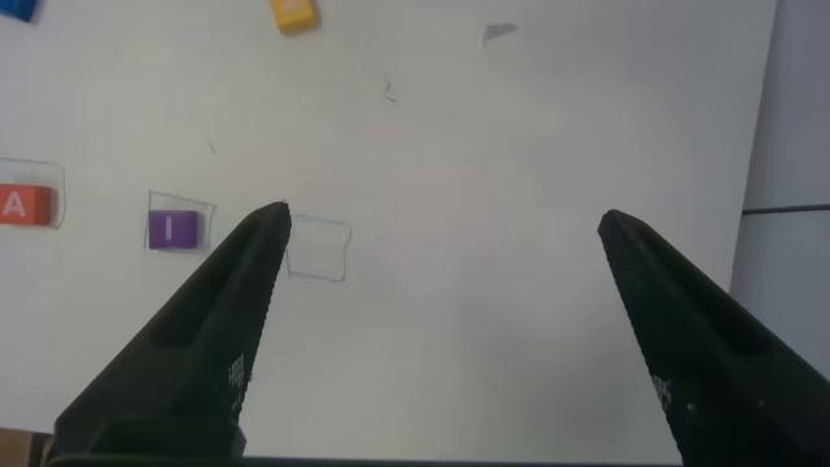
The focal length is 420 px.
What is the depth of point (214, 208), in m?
0.334
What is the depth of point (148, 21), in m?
0.325
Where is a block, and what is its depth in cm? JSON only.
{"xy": [23, 199], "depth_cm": 30.8}
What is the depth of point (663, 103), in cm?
36.0
